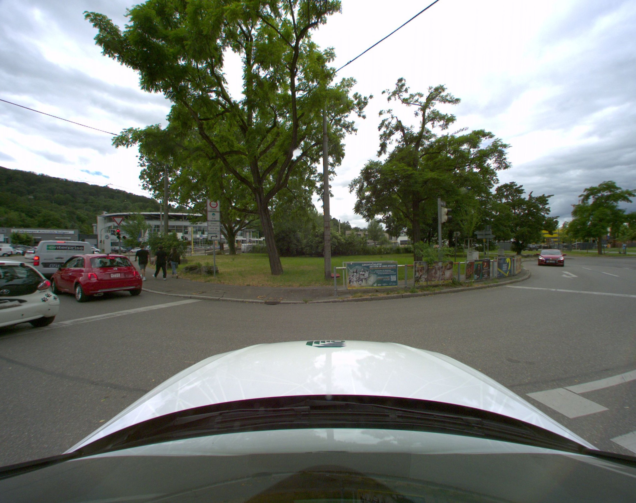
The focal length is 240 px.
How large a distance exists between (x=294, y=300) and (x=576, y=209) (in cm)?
6203

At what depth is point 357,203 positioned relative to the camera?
15977mm

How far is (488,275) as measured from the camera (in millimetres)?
12398

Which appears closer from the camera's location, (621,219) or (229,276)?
(229,276)

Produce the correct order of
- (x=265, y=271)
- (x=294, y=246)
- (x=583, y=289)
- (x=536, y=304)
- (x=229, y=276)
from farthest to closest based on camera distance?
(x=294, y=246) → (x=265, y=271) → (x=229, y=276) → (x=583, y=289) → (x=536, y=304)

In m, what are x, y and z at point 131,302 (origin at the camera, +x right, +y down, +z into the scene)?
(-6.24, 1.69, 7.77)

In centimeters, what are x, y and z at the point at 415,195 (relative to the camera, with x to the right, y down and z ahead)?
(542, -313, 1395)

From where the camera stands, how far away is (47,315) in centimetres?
493

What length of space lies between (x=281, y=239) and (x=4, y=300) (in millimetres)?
28793

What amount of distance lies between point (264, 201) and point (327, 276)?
488cm

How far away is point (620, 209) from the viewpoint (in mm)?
40734

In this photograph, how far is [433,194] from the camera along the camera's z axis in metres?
13.3

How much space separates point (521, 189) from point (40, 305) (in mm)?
52064

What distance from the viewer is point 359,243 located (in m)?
34.6

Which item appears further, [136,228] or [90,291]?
[136,228]

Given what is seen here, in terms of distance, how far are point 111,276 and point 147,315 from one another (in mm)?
3199

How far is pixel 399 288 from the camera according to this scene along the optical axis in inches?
357

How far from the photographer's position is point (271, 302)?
791 cm

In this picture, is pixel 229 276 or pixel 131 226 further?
pixel 131 226

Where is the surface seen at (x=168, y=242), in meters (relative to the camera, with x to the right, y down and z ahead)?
(-13.67, -0.64, 21.14)

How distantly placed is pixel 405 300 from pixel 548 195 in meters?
42.8

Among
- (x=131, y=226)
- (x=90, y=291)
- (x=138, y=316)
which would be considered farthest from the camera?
(x=131, y=226)

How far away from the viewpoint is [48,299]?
16.1ft
